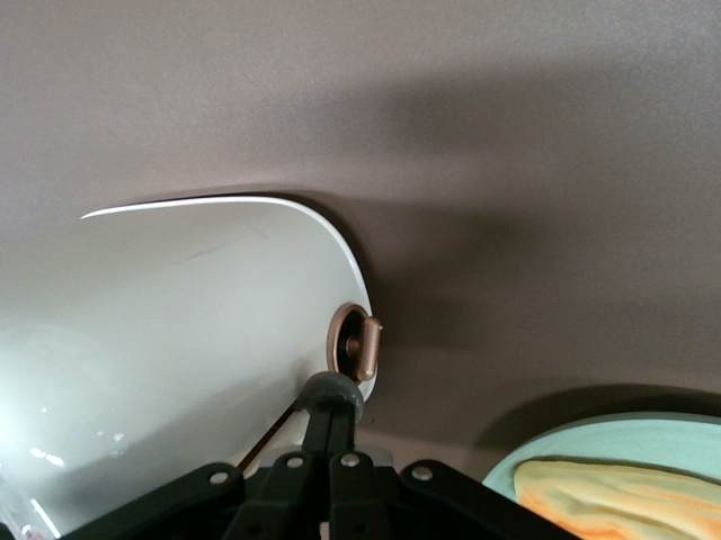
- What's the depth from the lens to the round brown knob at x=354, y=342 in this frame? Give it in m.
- 0.198 m
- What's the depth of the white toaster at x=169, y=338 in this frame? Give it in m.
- 0.132 m
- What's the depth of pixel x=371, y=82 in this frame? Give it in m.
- 0.194 m
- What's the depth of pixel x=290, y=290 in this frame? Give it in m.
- 0.174 m
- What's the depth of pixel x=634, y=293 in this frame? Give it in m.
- 0.182 m
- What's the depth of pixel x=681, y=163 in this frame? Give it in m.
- 0.158 m
